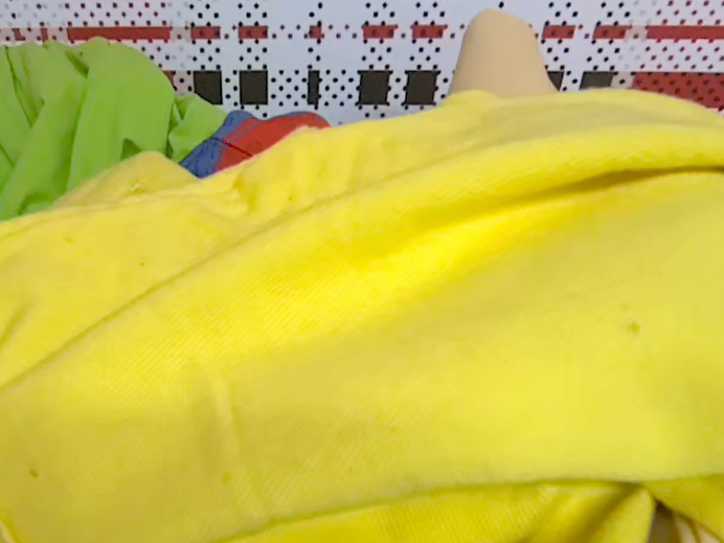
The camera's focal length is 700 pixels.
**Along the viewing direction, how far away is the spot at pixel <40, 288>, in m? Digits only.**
0.182

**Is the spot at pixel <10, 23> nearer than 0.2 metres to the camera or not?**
no

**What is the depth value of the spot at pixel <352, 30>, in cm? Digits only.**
46.2

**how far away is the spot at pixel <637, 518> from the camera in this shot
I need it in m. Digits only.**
0.142

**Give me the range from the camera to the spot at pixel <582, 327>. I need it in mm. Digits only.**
145

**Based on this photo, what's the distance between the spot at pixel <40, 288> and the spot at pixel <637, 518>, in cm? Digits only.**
15.0

